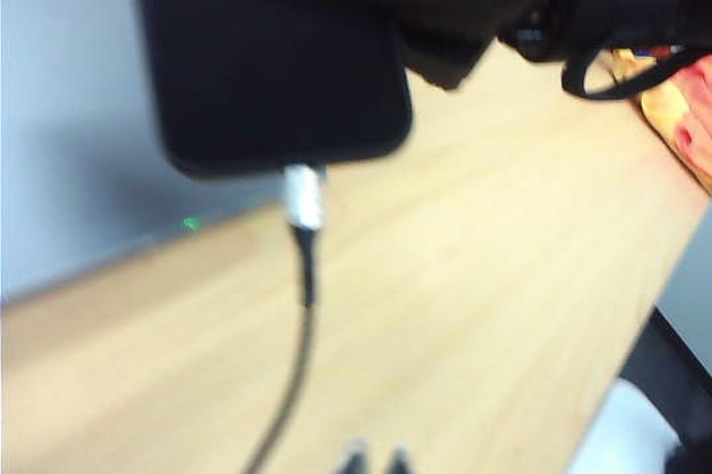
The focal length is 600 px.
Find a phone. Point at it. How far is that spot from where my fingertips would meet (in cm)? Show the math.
Where the fingertips would meet: pixel (375, 472), depth ≈ 9.5 cm
Phone: pixel (271, 77), depth ≈ 17.7 cm
Ahead = object depth − fingertip depth = 17.7 − 9.5 = 8.2 cm
Right of the fingertips ≈ -3.9 cm
Down from the fingertips ≈ -8.3 cm
Distance = √(ahead² + right² + down²) = √(8.2² + (-3.9)² + (-8.3)²) = 12.3 cm
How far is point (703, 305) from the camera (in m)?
1.72
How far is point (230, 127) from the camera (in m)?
0.17
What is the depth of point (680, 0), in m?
0.21
